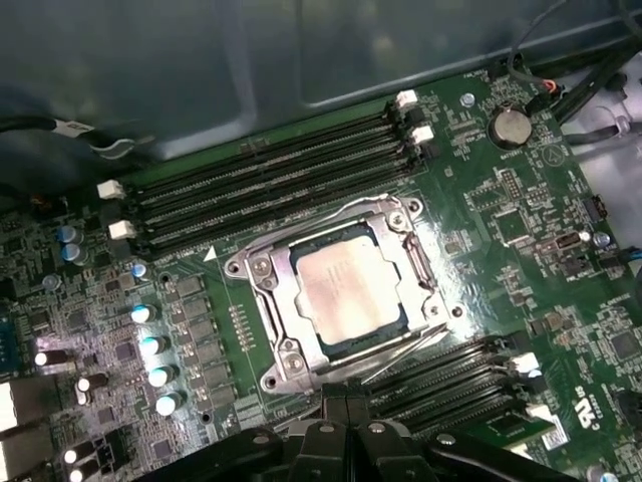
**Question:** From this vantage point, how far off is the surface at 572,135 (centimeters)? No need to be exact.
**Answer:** 23

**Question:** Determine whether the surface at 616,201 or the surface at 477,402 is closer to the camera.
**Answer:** surface at 477,402

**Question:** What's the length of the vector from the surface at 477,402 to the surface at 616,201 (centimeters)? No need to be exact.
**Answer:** 15

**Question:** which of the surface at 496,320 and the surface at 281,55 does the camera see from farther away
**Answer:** surface at 496,320

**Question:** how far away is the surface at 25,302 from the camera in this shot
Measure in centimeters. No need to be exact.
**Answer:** 18

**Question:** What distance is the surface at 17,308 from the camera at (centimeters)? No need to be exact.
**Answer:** 18

